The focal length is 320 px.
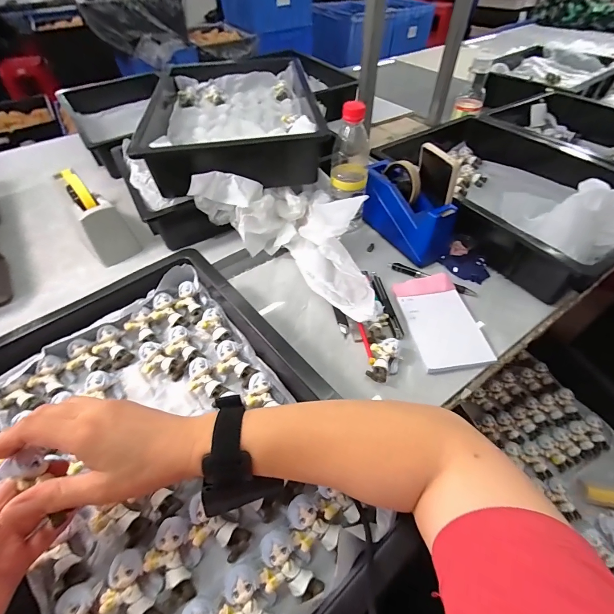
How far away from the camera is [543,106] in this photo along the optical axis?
2.546ft

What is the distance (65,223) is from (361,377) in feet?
2.193

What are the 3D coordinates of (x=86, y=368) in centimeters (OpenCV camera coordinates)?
(-28.4, 8.0, 41.3)

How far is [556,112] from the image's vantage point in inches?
30.92

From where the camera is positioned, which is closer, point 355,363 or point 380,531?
point 380,531

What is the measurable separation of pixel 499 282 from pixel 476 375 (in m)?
0.182

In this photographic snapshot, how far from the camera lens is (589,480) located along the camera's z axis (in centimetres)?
54.0

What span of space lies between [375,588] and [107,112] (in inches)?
53.22

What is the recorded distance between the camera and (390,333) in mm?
466

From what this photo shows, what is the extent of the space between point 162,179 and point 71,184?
172 mm

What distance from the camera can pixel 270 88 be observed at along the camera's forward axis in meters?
0.742

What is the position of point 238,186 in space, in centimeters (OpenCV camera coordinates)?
(-10.7, -18.9, 50.0)

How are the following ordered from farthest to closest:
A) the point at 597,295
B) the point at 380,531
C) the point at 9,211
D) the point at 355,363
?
the point at 597,295 → the point at 9,211 → the point at 355,363 → the point at 380,531

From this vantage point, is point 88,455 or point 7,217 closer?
point 88,455

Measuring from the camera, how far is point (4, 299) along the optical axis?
56.9 centimetres

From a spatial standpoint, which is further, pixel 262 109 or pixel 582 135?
pixel 582 135

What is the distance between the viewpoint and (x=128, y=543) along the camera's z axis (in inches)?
11.56

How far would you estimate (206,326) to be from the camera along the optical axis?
41.7 cm

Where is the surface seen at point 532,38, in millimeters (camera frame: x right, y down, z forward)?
(1119, -1329, 1590)

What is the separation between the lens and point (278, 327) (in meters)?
0.474

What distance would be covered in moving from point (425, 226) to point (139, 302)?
0.440 metres

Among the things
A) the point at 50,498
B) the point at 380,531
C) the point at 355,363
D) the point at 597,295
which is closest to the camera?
the point at 50,498

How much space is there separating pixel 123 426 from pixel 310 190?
50.7cm
